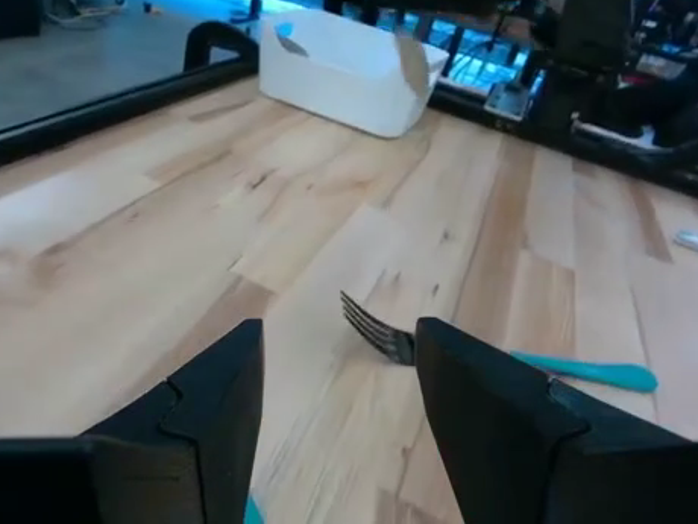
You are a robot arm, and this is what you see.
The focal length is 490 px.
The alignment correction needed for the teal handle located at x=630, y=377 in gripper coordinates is 19.2 centimeters to the right and 11.5 centimeters down.
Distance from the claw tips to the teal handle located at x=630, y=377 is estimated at 27.3 centimeters.
